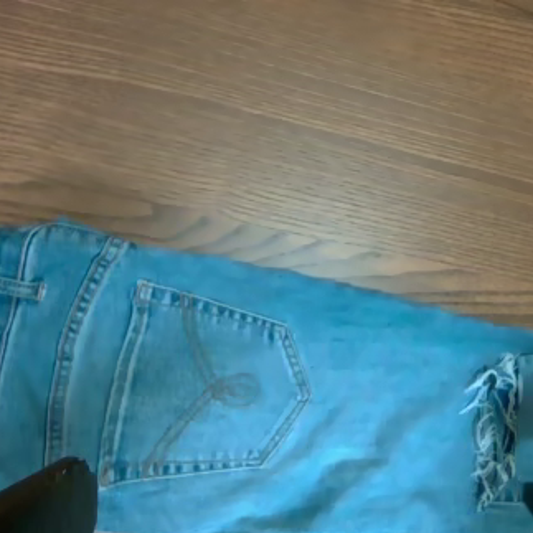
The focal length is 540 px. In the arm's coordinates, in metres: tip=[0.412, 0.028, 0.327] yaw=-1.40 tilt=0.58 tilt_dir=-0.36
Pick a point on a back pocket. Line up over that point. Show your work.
Back pocket: at (212, 390)
Spot straight below the gripper: (200, 355)
Gap right in the picture ≈ 0.010 m
Gap up in the picture ≈ -0.027 m
Picture right, in the arm's axes = (cos(yaw), sin(yaw)) = (cos(-1.40), sin(-1.40)) = (0.170, -0.985)
Picture up, in the arm's axes = (-sin(yaw), cos(yaw)) = (0.985, 0.170)
Move = gap right × picture right + gap up × picture up = 0.010 × (0.170, -0.985) + (-0.027) × (0.985, 0.170) = (-0.025, -0.014) m
Goal = tip + move = (0.412, 0.028) + (-0.025, -0.014) = (0.387, 0.014) m
Distance to move = √((-0.025)² + (-0.014)²) = 0.029 m
Lined up to begin with (within 0.02 m)? 0.029 ≥ 0.02, so no
